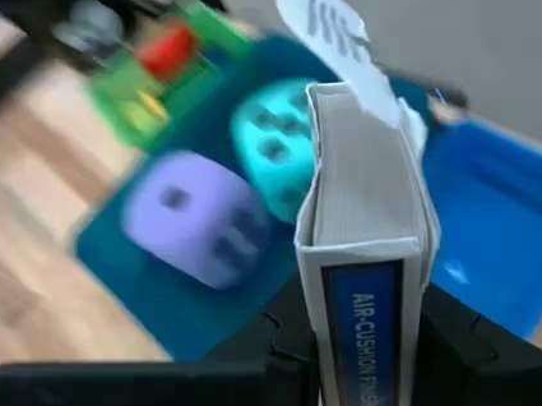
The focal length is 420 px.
To pick up the purple die @ (197, 220), how wide is it across? Tell me briefly. -> 0.106 meters or so.
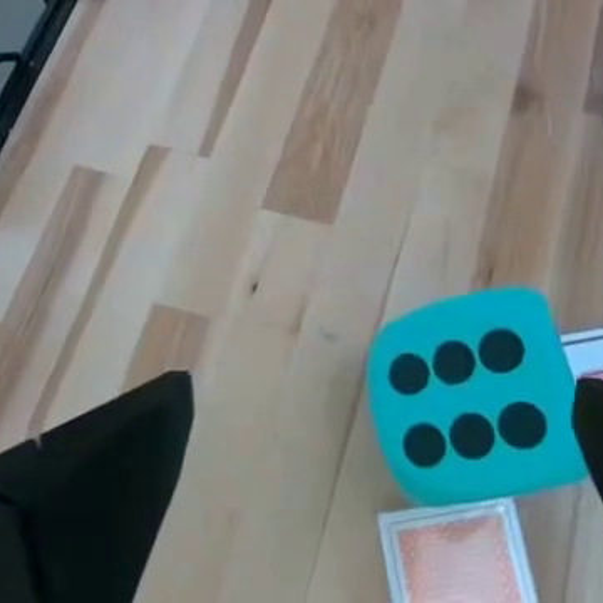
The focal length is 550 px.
To pick up the large cyan dotted die @ (469, 374), how wide is it across? Tell me briefly. -> 0.077 meters or so.
